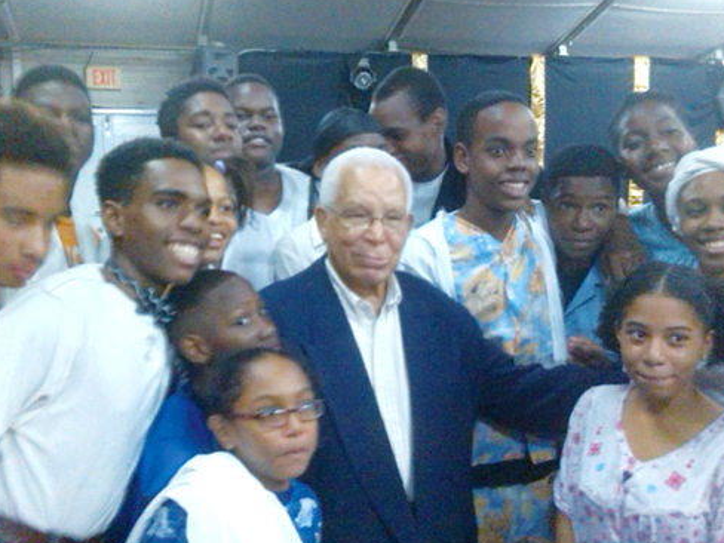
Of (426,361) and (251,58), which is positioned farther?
(251,58)

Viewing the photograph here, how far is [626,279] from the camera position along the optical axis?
3.28 feet

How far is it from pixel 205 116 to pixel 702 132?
6.41ft

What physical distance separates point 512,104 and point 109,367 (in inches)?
33.3

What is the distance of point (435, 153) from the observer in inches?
64.3

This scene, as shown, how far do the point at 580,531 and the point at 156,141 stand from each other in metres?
0.78

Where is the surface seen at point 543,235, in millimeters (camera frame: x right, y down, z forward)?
(343, -69, 1348)

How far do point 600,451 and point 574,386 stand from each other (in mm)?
145

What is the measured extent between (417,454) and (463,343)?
0.63ft

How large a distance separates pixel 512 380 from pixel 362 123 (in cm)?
65

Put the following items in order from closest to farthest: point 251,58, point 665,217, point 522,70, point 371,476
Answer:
point 371,476 → point 665,217 → point 251,58 → point 522,70

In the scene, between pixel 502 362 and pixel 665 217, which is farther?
pixel 665 217

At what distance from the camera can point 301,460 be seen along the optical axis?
0.86m

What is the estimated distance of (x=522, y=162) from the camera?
1.26 meters

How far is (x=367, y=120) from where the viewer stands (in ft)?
4.91

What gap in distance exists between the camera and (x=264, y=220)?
1437mm

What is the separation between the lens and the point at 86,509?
816 millimetres

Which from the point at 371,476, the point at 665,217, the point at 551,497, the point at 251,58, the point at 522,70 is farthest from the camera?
the point at 522,70

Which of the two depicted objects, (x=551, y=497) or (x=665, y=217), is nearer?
(x=551, y=497)

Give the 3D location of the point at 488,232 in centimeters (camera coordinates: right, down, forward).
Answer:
(23, -7, 128)

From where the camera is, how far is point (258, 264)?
138 cm

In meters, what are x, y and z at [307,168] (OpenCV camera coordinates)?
(-0.12, -0.24, 1.63)

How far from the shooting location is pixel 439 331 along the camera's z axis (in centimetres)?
108
